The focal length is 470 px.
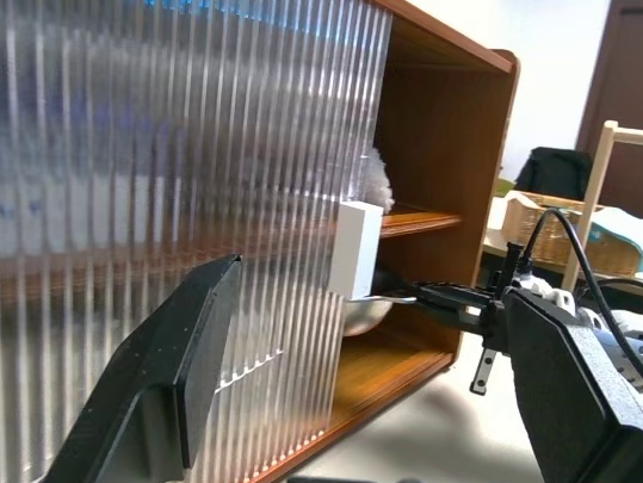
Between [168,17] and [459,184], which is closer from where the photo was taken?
[168,17]

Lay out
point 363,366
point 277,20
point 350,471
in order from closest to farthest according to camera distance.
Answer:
1. point 277,20
2. point 350,471
3. point 363,366

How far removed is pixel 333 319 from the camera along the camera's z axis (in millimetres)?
320

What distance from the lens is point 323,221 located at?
0.28 meters

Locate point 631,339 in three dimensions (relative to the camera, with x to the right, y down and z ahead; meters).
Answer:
(0.233, 0.074, 0.338)

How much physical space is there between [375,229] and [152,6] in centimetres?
17.0

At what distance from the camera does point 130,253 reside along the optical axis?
0.20 m

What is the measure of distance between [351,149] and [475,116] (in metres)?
0.23

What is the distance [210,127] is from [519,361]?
16.5 cm

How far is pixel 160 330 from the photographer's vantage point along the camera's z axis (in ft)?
0.26

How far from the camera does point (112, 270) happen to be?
19.4cm

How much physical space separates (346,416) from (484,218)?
23.7 cm

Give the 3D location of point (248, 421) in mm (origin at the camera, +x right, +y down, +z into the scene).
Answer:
(-44, 109, 283)

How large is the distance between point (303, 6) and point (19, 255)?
16.8cm

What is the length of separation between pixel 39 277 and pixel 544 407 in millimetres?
170

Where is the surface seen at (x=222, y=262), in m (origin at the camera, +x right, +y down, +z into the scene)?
(-0.021, 0.005, 0.102)

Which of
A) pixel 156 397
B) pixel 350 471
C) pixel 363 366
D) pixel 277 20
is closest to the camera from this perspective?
pixel 156 397

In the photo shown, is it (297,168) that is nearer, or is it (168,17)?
(168,17)

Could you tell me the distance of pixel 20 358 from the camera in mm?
175

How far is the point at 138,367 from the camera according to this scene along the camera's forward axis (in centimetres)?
7.2

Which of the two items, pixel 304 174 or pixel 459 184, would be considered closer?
pixel 304 174

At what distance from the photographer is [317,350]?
317 mm

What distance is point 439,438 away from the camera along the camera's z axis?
0.40 metres
